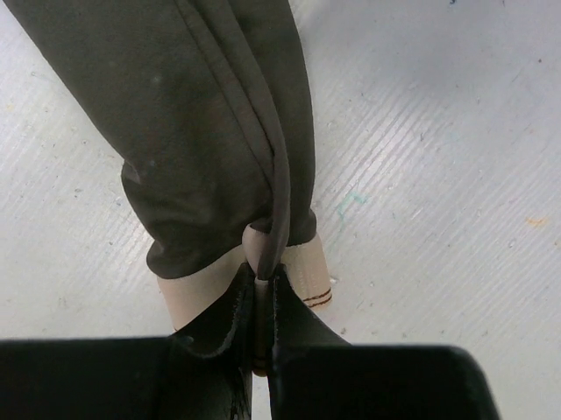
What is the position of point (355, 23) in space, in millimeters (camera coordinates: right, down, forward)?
(29, -80, 142)

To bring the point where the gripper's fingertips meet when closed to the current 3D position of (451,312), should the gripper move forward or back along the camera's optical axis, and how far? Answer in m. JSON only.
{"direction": "forward", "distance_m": 0.026}

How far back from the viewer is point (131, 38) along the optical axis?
4.85 inches

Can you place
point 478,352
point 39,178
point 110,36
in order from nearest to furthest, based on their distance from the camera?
point 110,36, point 39,178, point 478,352

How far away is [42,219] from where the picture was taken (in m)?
0.150

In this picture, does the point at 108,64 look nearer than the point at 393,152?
Yes

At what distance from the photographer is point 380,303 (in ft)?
0.557

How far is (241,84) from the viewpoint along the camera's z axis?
13.2 centimetres

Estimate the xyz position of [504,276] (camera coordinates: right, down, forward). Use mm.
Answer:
(111, 33, 172)

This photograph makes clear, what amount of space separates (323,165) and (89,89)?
0.098m

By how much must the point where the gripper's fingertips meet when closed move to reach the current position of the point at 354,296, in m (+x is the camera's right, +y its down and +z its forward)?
(0.042, 0.017, 0.020)

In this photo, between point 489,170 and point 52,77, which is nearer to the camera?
point 52,77

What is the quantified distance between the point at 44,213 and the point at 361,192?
142 millimetres

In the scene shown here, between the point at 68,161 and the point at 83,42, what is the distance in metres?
0.050

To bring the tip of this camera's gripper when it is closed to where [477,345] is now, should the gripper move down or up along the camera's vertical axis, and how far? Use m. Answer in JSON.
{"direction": "down", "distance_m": 0.046}

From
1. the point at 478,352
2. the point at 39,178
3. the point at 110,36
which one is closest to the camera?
the point at 110,36

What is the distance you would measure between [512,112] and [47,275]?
22.6cm

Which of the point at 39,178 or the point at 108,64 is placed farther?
the point at 39,178

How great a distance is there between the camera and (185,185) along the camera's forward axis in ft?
0.438

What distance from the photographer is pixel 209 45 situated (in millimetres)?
128

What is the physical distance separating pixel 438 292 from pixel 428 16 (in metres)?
0.128

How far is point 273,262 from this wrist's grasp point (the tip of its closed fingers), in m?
0.014

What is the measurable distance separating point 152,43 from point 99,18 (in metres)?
0.020

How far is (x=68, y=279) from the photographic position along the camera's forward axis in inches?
6.15

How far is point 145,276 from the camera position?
159mm

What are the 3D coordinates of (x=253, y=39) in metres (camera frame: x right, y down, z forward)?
(-0.013, -0.068, 0.133)

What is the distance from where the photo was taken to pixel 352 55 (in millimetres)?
145
